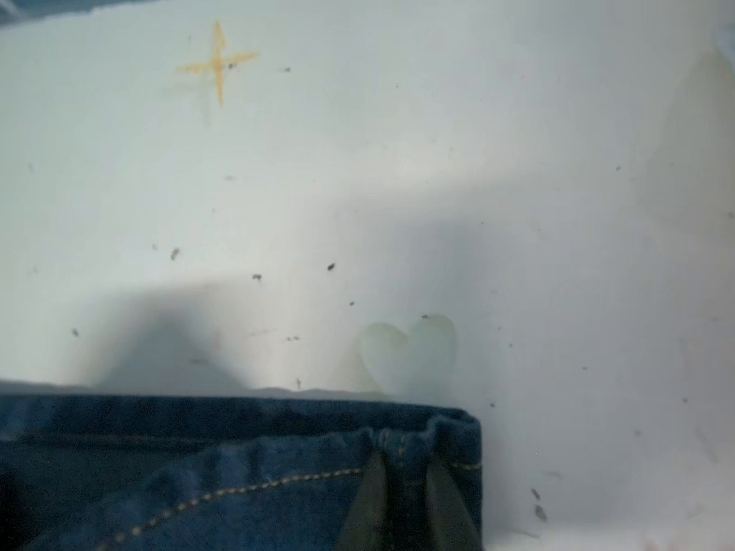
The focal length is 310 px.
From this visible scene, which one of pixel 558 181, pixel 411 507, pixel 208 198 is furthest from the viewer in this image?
pixel 208 198

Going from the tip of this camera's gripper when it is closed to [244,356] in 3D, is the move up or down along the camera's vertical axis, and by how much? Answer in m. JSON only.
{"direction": "up", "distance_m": 0.027}

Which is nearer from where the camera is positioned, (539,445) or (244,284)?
(539,445)

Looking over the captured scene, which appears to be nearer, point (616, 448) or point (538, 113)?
point (616, 448)

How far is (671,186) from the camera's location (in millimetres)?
97

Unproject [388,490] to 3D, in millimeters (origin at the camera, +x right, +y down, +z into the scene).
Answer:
(6, 58, 87)

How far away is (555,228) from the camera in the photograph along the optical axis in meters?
0.102

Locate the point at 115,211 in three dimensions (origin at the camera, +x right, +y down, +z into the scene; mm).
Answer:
(-98, -23, 136)

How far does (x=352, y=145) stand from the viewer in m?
0.122

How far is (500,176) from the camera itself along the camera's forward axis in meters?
0.109

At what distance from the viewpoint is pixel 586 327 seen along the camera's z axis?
9.5 centimetres

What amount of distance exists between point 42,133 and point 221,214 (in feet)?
0.291

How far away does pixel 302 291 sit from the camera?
4.55 inches

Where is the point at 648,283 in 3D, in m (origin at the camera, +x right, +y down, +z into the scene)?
(0.094, 0.002, 0.093)

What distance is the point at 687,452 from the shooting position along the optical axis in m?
0.083

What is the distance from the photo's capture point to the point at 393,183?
11.6cm

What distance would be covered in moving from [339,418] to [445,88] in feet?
0.391

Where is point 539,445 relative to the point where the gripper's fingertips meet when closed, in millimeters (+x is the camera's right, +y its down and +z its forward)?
(45, -3, 0)

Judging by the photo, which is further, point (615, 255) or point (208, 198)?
point (208, 198)

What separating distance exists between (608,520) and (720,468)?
0.037 metres

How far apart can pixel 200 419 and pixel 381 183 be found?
3.98 inches

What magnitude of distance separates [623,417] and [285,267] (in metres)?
0.123

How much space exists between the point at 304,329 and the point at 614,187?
4.67 inches

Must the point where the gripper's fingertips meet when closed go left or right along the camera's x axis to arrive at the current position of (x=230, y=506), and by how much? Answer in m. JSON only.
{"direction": "left", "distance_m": 0.053}

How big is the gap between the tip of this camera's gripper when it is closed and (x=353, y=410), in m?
0.022

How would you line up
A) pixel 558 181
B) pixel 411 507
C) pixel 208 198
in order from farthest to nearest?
pixel 208 198
pixel 558 181
pixel 411 507

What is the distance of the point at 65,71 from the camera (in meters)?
0.152
